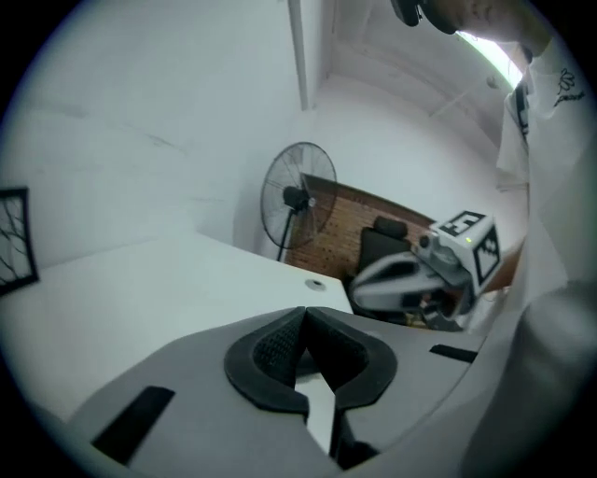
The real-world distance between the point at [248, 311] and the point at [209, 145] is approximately 59.5 centimeters.
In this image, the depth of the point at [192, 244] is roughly 39.9 centimeters.
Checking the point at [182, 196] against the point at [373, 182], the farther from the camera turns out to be the point at [373, 182].
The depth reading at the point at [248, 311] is 23.5 centimeters.
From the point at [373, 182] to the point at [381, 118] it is 101.6 centimeters.
